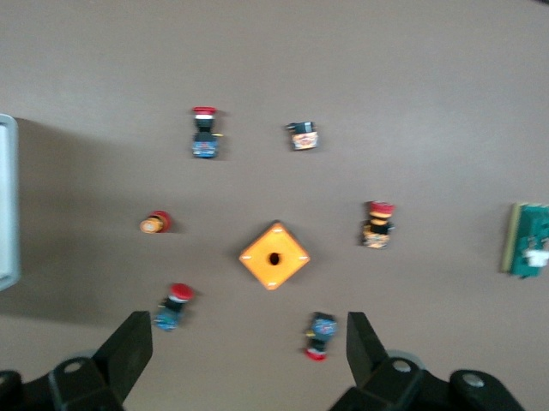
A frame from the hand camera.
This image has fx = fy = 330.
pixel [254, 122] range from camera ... 21 inches
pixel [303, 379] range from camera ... 24 inches
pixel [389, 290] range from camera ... 23 inches
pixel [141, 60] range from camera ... 21 inches
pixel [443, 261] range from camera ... 23 inches
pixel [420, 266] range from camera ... 23 inches
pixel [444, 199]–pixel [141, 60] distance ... 21 inches
